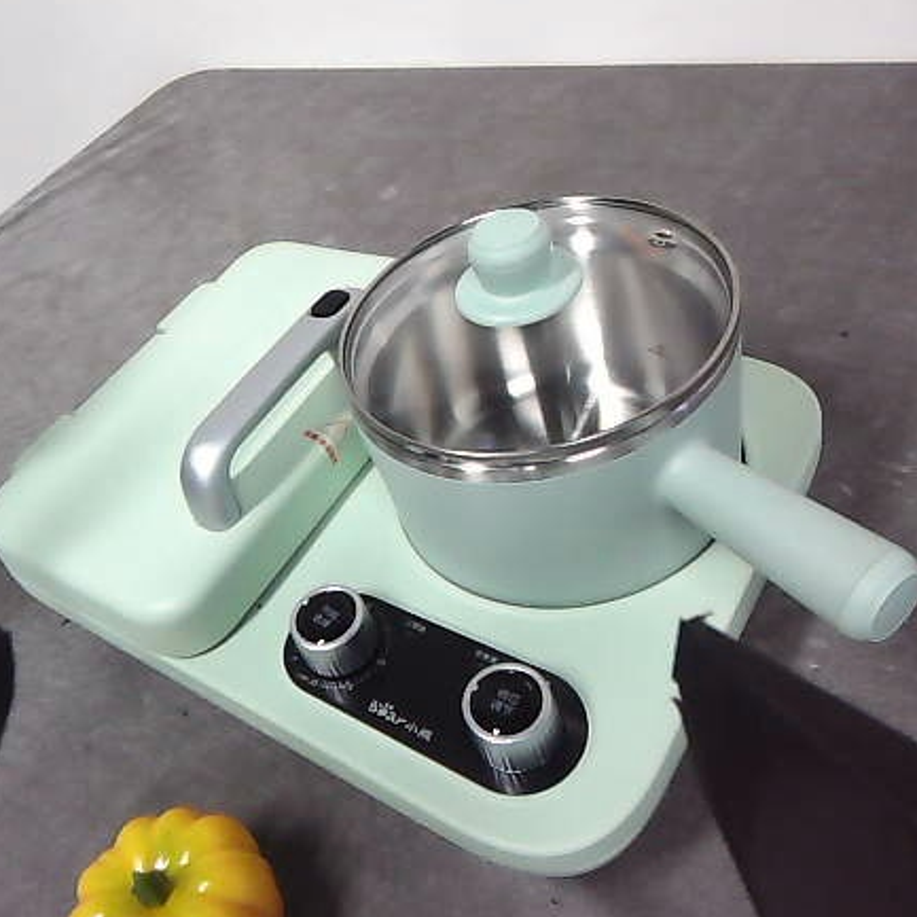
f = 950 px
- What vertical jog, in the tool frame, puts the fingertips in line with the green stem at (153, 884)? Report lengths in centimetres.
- down by 21.6 centimetres
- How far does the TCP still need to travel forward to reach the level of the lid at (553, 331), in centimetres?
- 25.6 centimetres
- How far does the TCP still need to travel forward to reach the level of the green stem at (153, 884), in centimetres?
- 16.7 centimetres
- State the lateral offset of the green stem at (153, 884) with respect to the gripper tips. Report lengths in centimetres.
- left by 7.1 centimetres
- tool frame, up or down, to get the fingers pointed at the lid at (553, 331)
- down
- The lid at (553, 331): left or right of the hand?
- right
